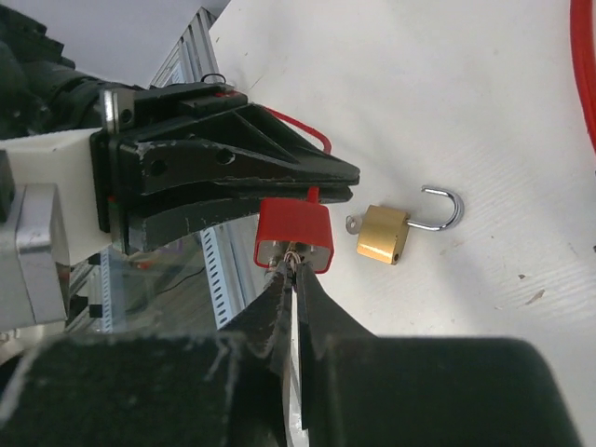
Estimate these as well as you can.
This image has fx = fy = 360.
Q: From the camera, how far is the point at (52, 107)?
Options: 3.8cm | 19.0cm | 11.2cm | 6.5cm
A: 19.0cm
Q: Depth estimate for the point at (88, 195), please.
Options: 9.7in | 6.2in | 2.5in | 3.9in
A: 6.2in
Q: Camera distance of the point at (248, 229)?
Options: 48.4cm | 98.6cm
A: 48.4cm
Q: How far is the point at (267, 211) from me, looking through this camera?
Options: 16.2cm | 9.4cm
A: 16.2cm
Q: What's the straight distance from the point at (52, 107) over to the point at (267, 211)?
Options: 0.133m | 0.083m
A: 0.133m
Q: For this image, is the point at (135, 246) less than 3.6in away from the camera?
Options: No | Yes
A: No
